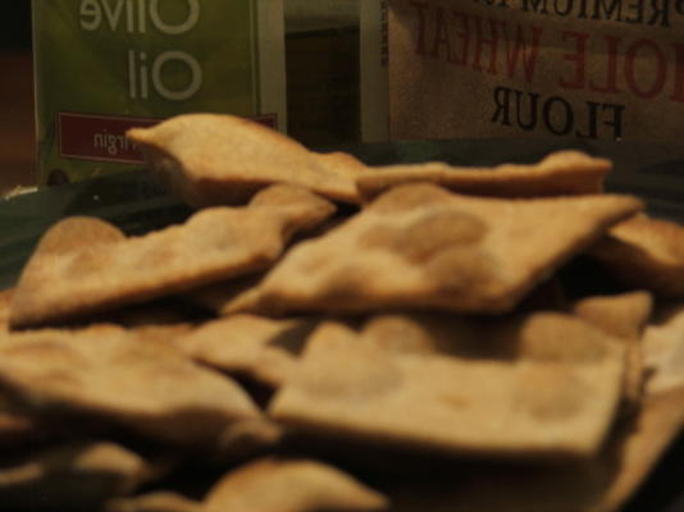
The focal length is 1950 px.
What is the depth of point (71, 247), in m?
0.303
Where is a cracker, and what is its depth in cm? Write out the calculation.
Position in the image: (439, 254)
Endpoints: (259, 288), (639, 208)
Size in pixels = sqrt((639 - 259)**2 + (288 - 208)**2) = 388 px
True size ~ 5.3 cm
Depth = focal length * true size / size in pixels = 1950 * 5.3 / 388 = 26.6 cm
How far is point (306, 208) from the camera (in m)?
0.298
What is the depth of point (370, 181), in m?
0.293
